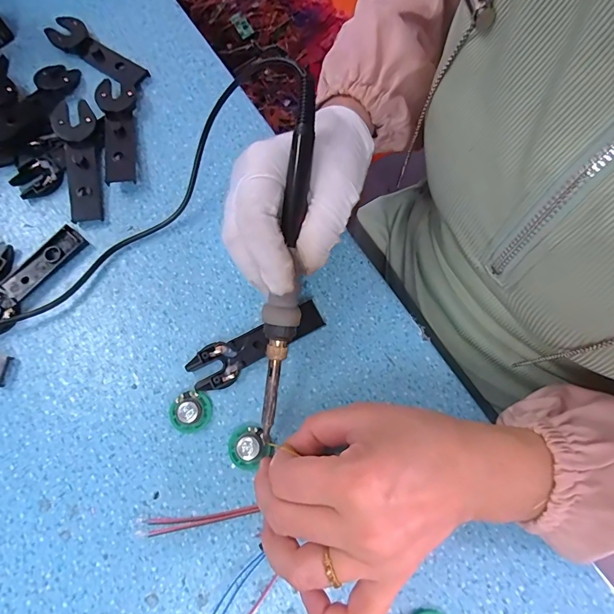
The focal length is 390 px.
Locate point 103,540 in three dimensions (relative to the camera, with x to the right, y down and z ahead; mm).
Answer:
(-122, 139, 235)

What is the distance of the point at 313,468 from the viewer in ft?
0.626

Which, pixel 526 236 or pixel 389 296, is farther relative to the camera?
pixel 389 296

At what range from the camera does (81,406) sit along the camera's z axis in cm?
25.5

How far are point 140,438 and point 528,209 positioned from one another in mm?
253

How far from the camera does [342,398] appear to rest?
0.849 ft

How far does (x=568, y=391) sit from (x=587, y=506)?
0.221ft

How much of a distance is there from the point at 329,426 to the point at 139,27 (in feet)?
1.181

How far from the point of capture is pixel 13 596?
0.228m

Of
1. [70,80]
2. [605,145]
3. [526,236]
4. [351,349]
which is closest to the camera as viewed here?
[605,145]

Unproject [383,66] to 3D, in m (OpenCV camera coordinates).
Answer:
(0.050, -0.156, 0.256)

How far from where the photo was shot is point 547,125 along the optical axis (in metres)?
0.166

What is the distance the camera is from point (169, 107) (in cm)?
31.4

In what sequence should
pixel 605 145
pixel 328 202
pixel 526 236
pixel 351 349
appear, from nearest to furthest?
pixel 605 145 < pixel 526 236 < pixel 328 202 < pixel 351 349

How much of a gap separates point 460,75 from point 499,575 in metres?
0.280

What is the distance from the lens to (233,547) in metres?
0.235

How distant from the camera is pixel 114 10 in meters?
0.339

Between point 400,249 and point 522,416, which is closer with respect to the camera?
point 522,416

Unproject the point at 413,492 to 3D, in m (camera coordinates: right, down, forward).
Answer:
(0.050, 0.087, 0.185)

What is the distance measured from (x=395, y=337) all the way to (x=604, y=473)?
5.06 inches

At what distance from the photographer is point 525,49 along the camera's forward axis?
16.8 cm

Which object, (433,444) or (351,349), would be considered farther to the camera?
(351,349)

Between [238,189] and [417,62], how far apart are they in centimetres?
14.8
